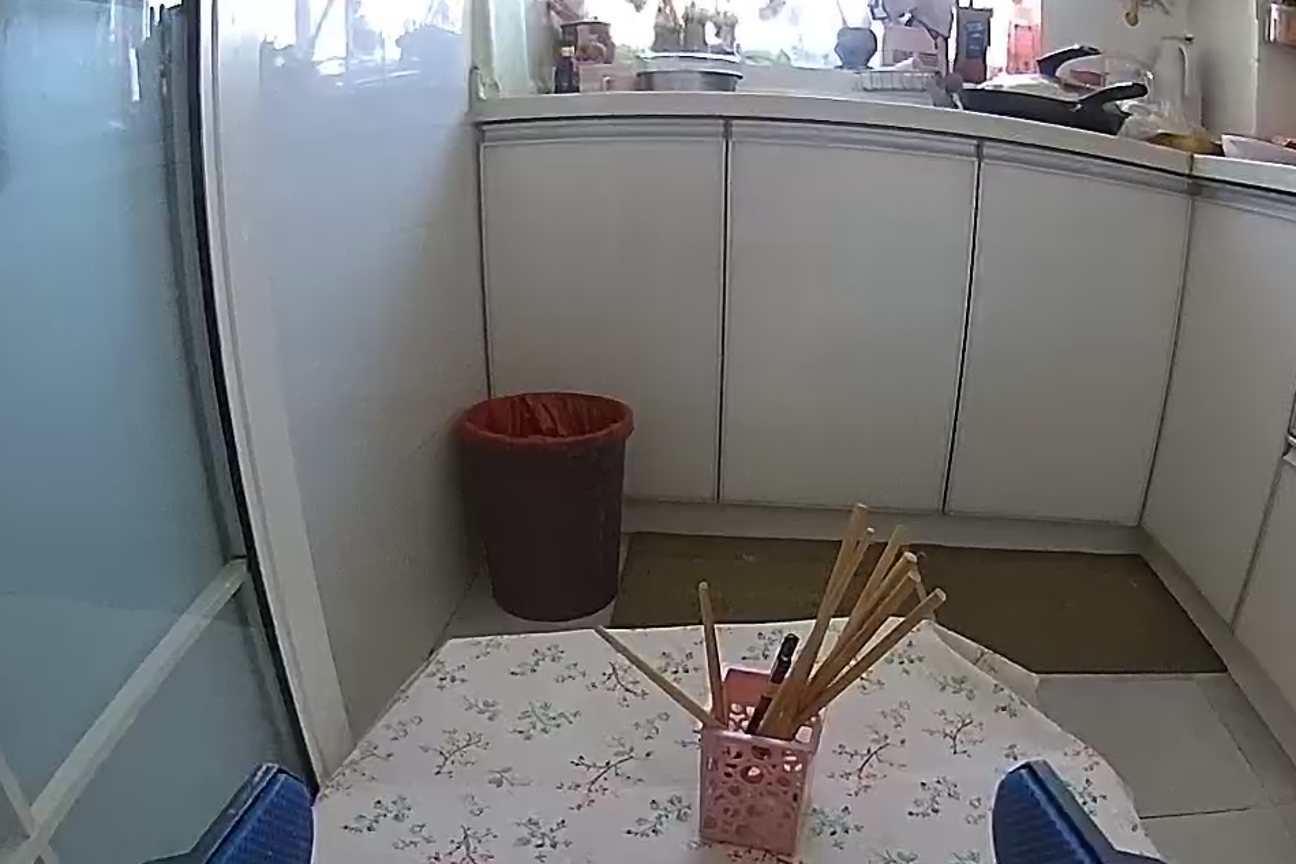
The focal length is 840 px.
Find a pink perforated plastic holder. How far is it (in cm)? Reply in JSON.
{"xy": [752, 780], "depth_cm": 51.8}
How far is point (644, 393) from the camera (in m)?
1.404
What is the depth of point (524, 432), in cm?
135.9
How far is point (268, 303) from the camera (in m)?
0.504
